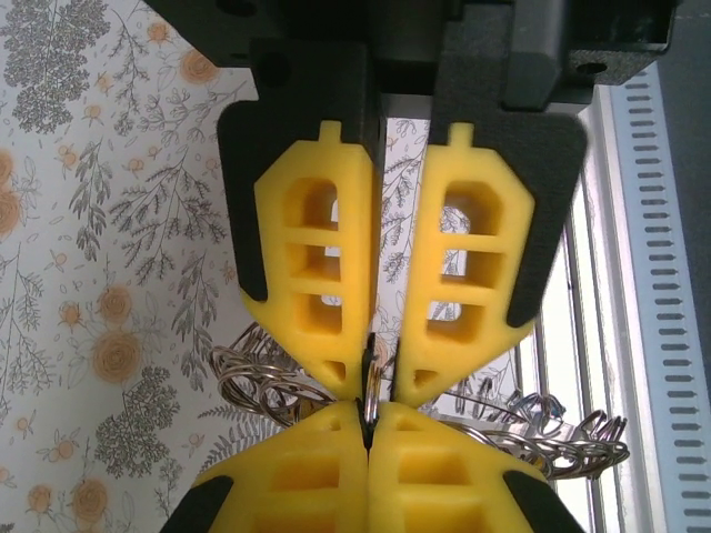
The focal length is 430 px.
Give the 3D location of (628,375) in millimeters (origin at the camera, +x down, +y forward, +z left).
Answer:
(78, 309, -194)

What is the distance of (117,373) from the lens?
0.338m

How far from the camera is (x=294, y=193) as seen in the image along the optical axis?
0.084 metres

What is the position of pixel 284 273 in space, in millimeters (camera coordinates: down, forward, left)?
(1, 88, 15)

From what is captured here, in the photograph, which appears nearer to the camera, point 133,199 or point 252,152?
point 252,152

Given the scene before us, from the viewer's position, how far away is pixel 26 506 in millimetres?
325

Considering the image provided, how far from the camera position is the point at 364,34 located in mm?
76

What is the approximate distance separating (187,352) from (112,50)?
287 mm

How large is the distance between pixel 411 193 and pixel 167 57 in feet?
0.838

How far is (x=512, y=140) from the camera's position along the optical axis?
7.3cm

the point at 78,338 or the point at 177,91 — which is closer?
the point at 78,338

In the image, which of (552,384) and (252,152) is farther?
(552,384)

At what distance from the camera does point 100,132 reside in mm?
378

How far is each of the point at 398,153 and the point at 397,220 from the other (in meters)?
0.056

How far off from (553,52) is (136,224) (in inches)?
14.34

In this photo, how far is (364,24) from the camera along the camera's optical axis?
0.074 meters

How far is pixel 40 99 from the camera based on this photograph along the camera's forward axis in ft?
1.278
